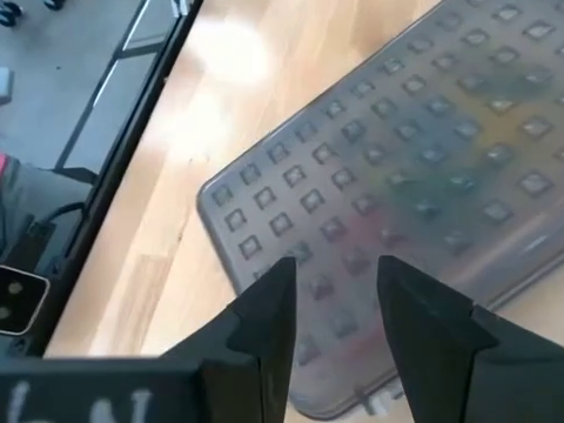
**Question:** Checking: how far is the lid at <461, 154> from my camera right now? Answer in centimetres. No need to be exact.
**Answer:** 14

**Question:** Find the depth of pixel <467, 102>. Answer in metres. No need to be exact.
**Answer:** 0.15

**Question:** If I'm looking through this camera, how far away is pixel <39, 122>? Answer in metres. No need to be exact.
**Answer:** 2.34

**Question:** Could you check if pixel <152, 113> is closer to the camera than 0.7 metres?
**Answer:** Yes.

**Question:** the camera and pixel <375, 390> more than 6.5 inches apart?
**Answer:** No.

